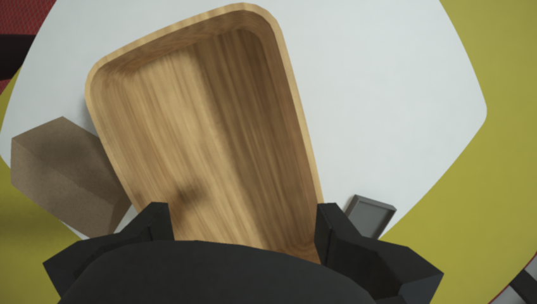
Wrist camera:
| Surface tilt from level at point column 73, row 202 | 0° |
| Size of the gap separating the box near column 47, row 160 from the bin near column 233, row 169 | 13 millimeters |
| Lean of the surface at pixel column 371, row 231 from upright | 89° |
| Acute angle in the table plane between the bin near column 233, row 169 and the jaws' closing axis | 74° |
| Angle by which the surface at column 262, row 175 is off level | 0° |
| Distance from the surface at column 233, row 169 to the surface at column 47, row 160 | 151 millimeters |
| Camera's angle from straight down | 21° |
